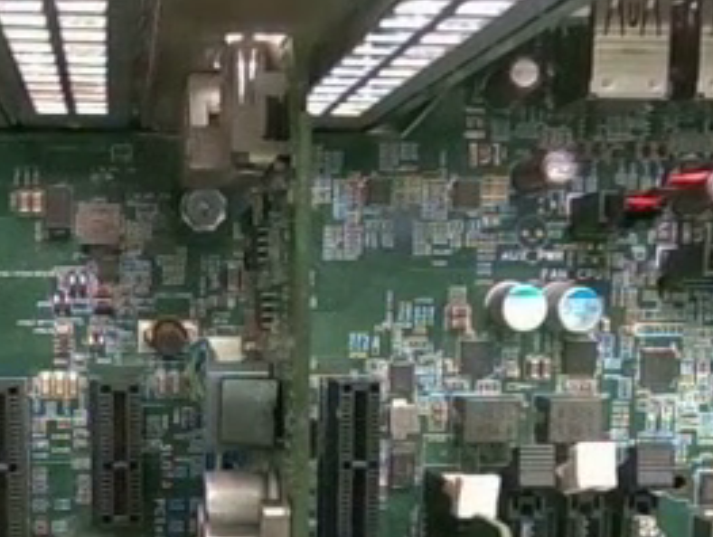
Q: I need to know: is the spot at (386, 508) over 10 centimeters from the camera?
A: Yes.
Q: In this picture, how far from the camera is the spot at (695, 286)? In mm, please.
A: ~205 millimeters.
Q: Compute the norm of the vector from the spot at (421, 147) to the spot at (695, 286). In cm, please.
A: ~5.5 centimeters.
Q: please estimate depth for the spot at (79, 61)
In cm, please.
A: ~13.3 centimeters.
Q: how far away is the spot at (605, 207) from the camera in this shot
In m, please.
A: ~0.191 meters.
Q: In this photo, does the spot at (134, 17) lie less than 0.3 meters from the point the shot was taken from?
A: Yes.
